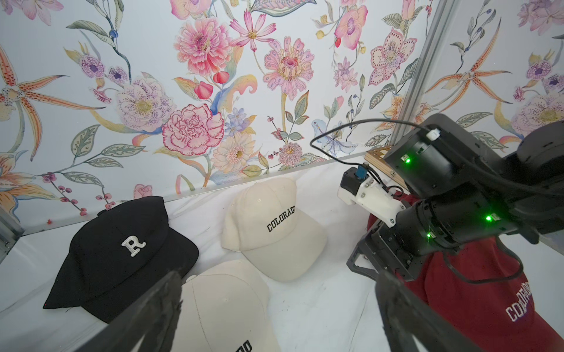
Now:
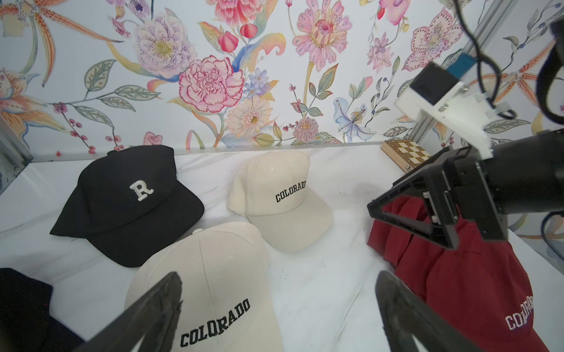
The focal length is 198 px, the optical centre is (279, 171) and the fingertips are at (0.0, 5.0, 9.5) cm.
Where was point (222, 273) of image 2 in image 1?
[218, 317]
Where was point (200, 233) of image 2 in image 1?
[193, 280]
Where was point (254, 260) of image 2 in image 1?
[250, 297]
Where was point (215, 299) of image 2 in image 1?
[213, 347]
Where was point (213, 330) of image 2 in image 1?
out of view
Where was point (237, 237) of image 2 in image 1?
[230, 277]
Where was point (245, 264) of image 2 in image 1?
[241, 304]
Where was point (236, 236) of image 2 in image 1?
[229, 276]
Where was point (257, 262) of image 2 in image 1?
[254, 299]
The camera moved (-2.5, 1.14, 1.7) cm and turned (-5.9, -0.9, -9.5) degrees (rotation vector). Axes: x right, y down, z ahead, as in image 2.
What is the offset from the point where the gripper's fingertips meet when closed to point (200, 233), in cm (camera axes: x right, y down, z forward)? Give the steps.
Match in image 1: (193, 280)
Lens distortion: small, but non-square pixels can throw off triangulation
Depth ≈ 26.8 cm
Right of the camera ≈ -10.7 cm
Down from the camera ≈ 7.9 cm
From the fingertips = (right, down, depth) - fingertips = (-10.7, 7.9, 26.8) - (0.0, 5.0, 9.5) = (-10.7, 2.9, 17.3) cm
If I closed now, would that point be between the fingertips? no
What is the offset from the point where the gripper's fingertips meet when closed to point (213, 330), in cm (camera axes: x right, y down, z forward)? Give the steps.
Match in image 1: out of view, so can't triangulate
Depth ≈ 22.9 cm
Right of the camera ≈ -7.7 cm
Down from the camera ≈ 17.3 cm
From the fingertips = (right, down, depth) - fingertips = (-7.7, 17.3, 22.9) - (0.0, 5.0, 9.5) = (-7.7, 12.3, 13.4) cm
If I closed now, would that point be between the fingertips? no
